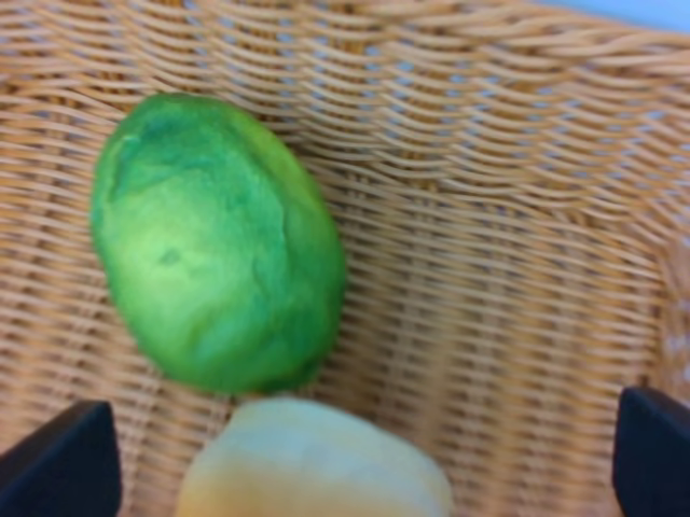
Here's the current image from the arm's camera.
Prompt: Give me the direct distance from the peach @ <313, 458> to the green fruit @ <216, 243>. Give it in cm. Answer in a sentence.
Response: From the peach @ <313, 458> to the green fruit @ <216, 243> it is 5.8 centimeters.

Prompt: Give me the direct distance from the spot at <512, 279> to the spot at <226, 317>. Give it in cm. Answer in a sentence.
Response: From the spot at <512, 279> to the spot at <226, 317> it is 11.4 centimeters.

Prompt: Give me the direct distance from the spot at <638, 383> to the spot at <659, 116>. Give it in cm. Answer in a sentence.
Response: From the spot at <638, 383> to the spot at <659, 116> it is 9.3 centimeters.

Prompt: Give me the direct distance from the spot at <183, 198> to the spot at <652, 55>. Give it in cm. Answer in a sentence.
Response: From the spot at <183, 198> to the spot at <652, 55> it is 13.7 centimeters.

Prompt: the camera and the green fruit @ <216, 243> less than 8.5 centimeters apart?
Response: no

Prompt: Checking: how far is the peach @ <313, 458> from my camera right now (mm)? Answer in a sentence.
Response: From the viewpoint of this photo, the peach @ <313, 458> is 157 millimeters away.

